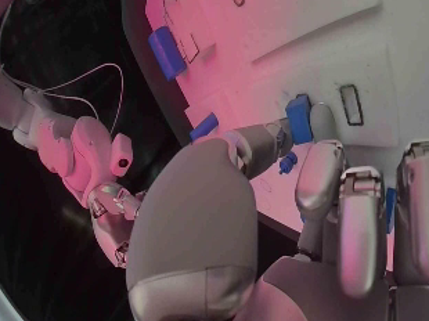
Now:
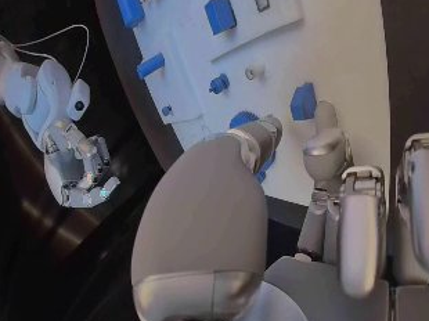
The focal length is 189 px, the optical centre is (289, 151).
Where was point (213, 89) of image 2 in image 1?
[283, 170]
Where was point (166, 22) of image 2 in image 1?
[217, 84]
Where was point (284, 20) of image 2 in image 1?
[378, 141]
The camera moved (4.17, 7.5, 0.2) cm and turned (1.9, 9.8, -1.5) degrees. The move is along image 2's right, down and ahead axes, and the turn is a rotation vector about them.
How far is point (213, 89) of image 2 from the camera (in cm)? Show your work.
In image 1: (283, 170)
Lens distortion: too large to triangulate
Estimated depth ≈ 18.9 cm
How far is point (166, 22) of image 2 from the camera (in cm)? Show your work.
In image 1: (217, 84)
Lens distortion: too large to triangulate
Estimated depth ≈ 19.5 cm
